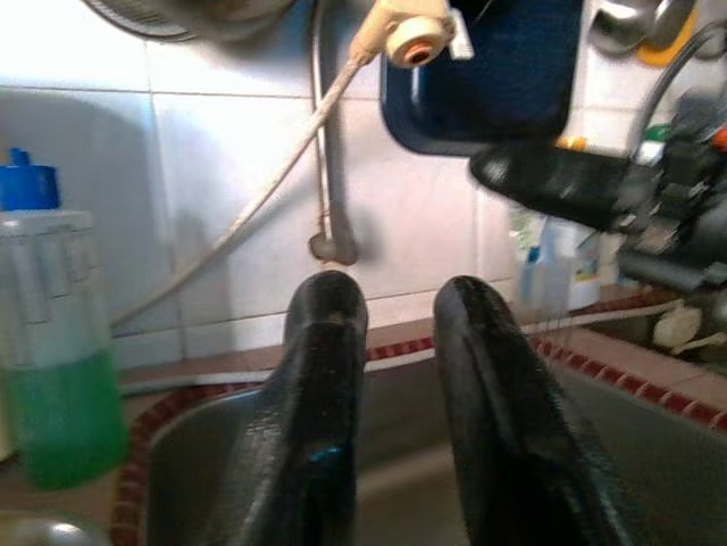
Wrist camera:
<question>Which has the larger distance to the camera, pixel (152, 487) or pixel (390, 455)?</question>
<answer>pixel (390, 455)</answer>
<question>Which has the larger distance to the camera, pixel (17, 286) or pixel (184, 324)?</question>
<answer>pixel (184, 324)</answer>
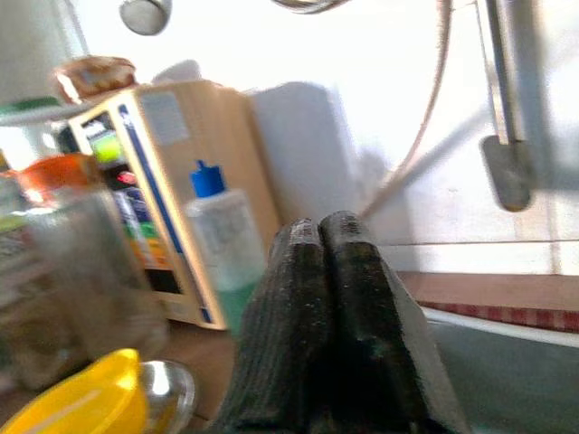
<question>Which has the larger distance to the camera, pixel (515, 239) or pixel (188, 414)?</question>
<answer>pixel (515, 239)</answer>
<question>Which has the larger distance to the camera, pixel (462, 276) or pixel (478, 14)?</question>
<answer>pixel (462, 276)</answer>
